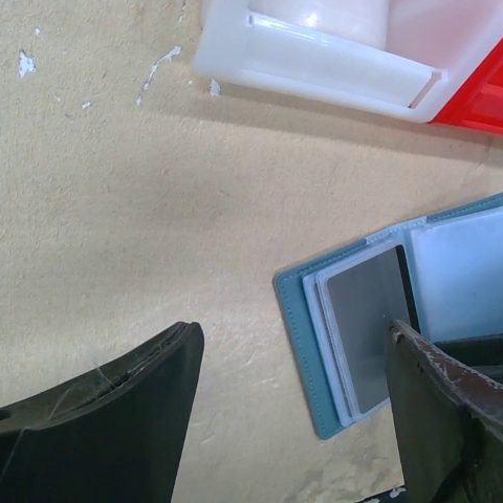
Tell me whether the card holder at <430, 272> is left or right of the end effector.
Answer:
Pretty sure it's right.
